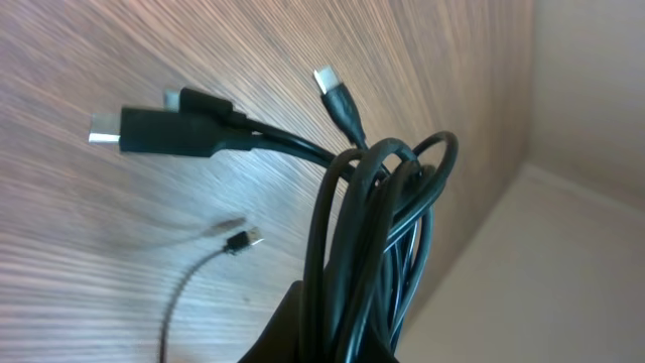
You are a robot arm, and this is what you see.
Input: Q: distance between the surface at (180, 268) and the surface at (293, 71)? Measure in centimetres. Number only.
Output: 17.7
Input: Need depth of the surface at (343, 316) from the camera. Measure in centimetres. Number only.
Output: 7.0
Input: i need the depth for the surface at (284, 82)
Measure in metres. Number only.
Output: 0.241
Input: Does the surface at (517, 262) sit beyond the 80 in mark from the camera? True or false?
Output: False
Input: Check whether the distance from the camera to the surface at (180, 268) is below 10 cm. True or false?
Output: False
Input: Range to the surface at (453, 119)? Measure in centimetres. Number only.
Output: 45.4
